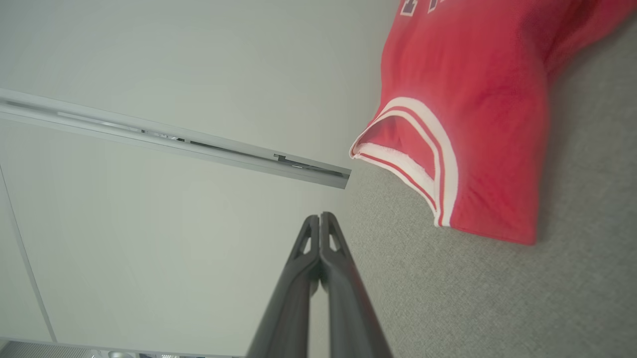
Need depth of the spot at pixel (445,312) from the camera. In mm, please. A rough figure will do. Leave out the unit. 190
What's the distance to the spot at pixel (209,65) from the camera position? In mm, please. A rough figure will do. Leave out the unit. 634
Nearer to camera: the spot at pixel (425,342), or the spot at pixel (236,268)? spot at pixel (425,342)
